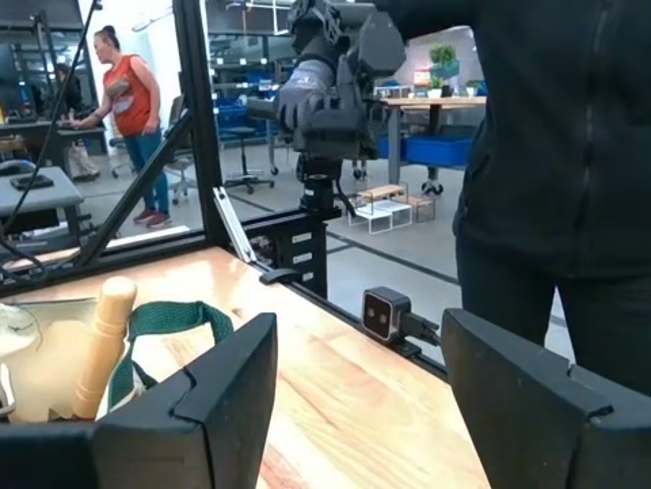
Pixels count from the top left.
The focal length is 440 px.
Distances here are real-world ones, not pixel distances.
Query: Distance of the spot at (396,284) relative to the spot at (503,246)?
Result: ~202.8 centimetres
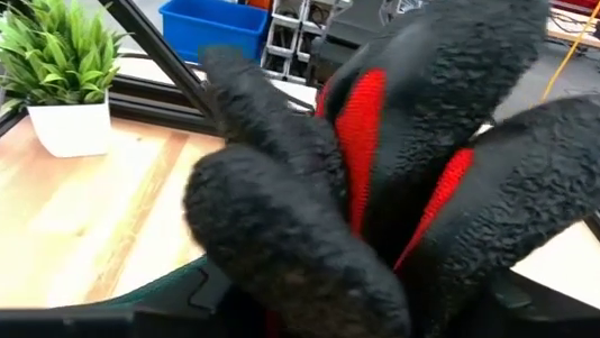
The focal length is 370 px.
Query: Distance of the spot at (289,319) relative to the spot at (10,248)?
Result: ~33.0 centimetres
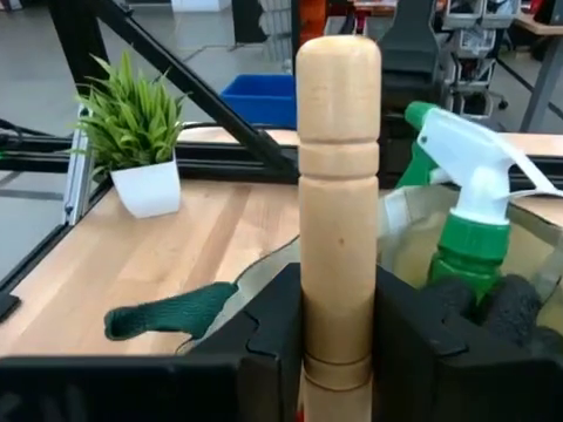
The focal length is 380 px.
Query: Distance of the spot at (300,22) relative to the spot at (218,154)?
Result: ~206.4 centimetres
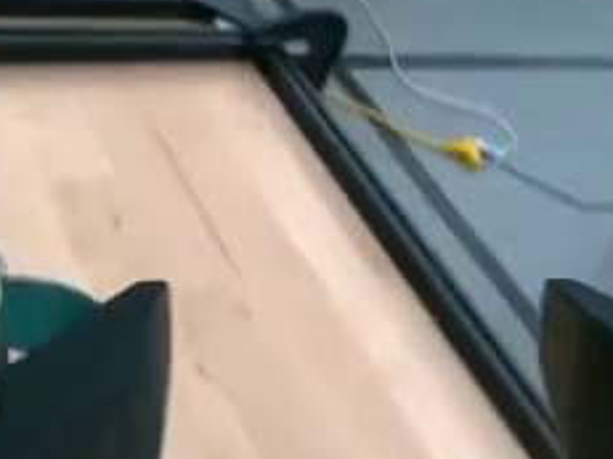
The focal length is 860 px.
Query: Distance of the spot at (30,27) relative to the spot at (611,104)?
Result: ~269.2 centimetres
